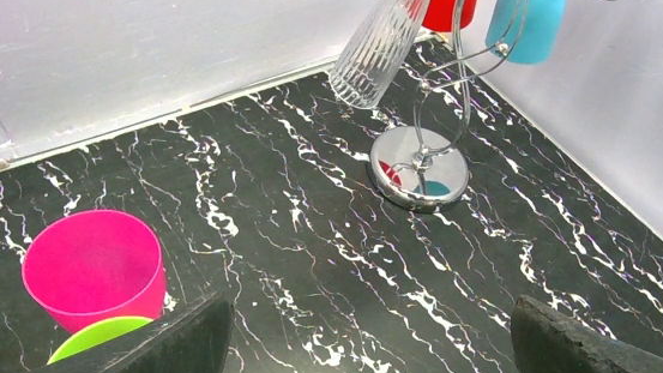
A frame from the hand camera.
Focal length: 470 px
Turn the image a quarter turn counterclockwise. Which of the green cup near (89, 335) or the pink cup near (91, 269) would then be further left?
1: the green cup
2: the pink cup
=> 2: the pink cup
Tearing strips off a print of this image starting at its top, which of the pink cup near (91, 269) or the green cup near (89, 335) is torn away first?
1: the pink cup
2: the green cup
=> 1: the pink cup
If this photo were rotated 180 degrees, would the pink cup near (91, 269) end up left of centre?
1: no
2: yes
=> 1: no
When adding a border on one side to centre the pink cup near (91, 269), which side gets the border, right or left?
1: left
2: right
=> 1: left
